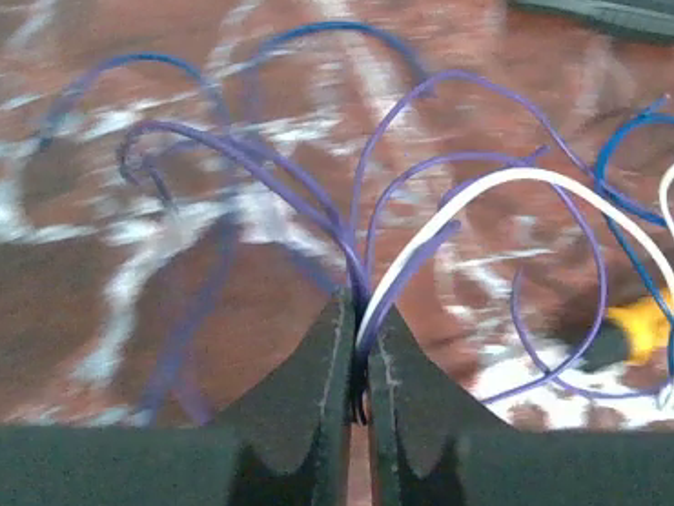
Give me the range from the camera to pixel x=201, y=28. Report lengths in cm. 23.5
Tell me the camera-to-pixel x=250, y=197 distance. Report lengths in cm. 22.7
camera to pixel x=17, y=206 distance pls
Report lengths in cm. 21.5
